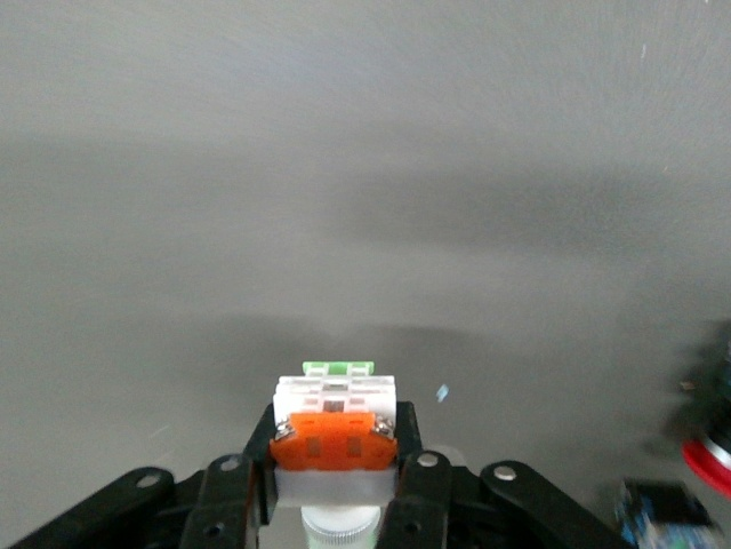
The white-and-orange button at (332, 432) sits one hundred twenty-three millimetres from the camera.
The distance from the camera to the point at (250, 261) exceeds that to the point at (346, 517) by sixty millimetres.
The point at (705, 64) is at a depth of one hundred fifty-four millimetres.
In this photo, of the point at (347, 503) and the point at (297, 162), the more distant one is the point at (297, 162).
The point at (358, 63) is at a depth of one hundred sixty-two millimetres.
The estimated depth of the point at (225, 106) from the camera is one hundred seventy-one millimetres.
